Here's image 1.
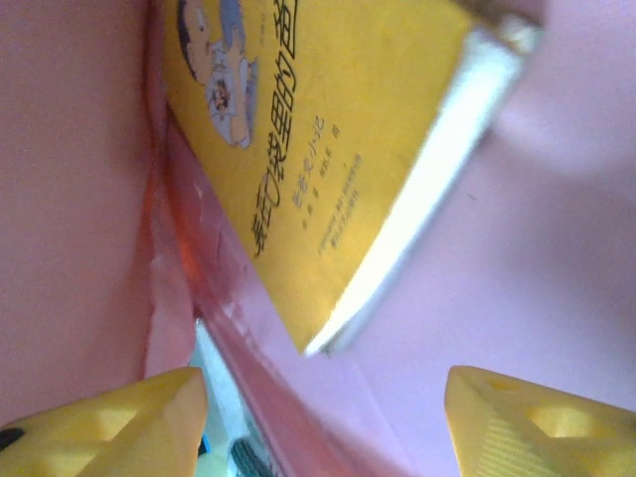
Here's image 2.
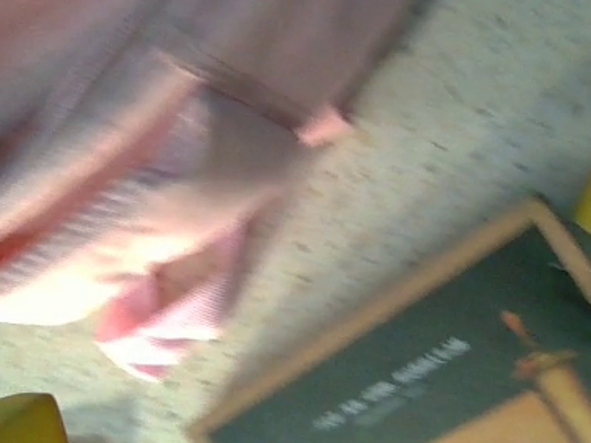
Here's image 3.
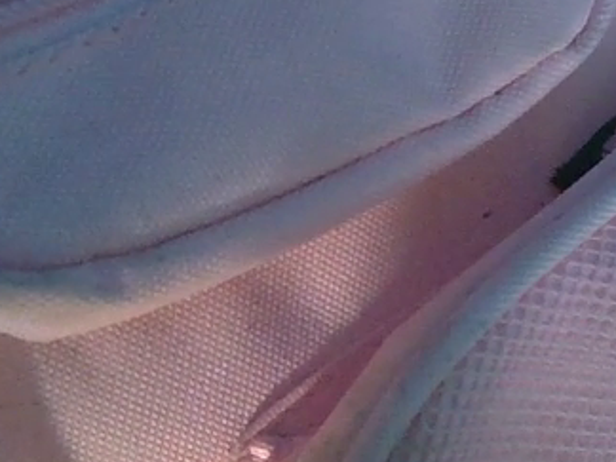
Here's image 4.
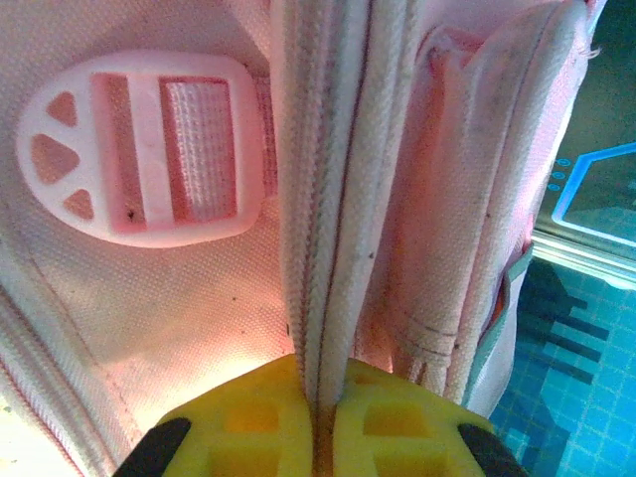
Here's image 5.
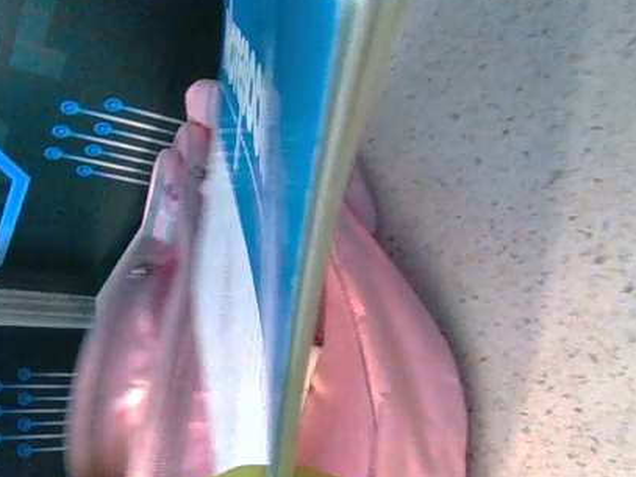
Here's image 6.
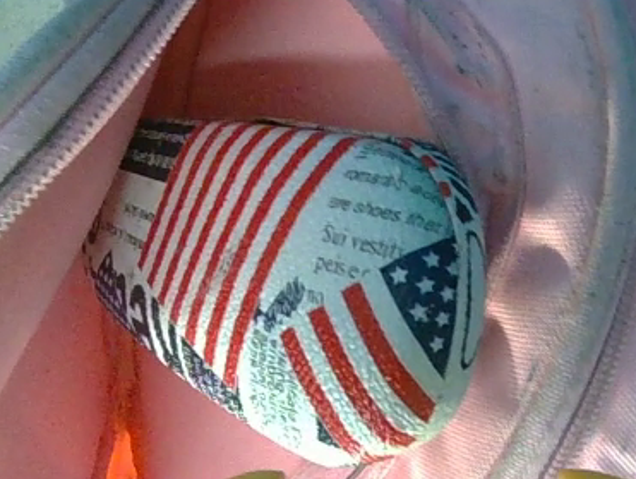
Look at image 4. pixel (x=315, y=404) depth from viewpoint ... 7.0 centimeters
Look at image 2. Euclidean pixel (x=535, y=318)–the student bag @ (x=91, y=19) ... 15.4 centimeters
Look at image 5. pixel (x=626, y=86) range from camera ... 26.5 centimeters
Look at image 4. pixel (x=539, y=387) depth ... 70.7 centimeters
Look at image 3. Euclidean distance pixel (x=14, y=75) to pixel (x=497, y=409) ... 7.4 centimeters
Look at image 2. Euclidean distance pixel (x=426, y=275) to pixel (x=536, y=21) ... 8.3 centimeters
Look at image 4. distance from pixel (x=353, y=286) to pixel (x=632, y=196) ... 67.2 centimeters
